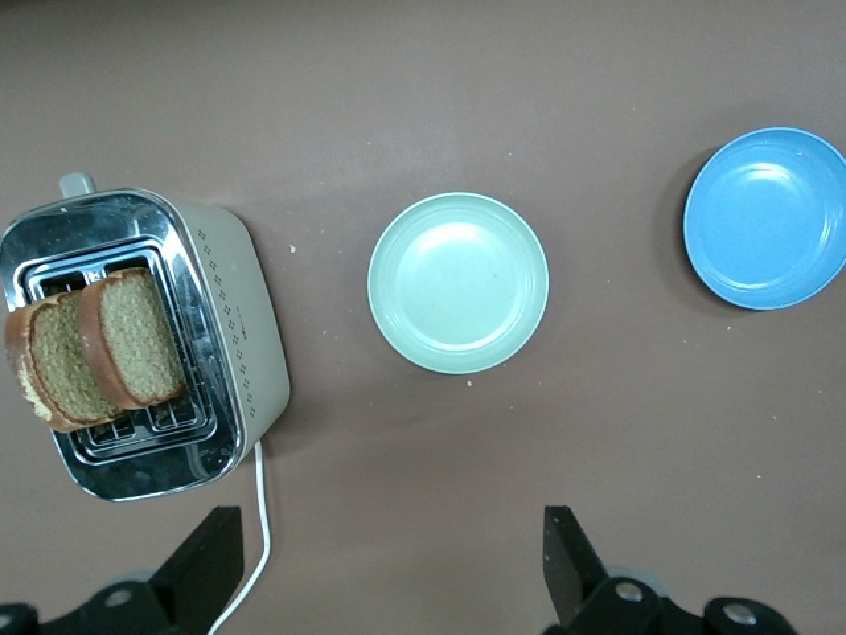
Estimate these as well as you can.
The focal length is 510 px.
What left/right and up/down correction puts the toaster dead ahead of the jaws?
157 mm to the left and 27 mm up, roughly.

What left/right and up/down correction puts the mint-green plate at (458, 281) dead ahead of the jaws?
44 mm to the right and 73 mm up, roughly.

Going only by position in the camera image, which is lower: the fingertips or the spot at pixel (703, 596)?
The spot at pixel (703, 596) is lower in the camera image.

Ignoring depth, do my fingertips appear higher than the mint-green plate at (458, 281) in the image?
No.

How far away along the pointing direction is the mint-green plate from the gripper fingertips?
Still 424 mm.

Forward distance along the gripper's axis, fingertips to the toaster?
Roughly 308 mm.

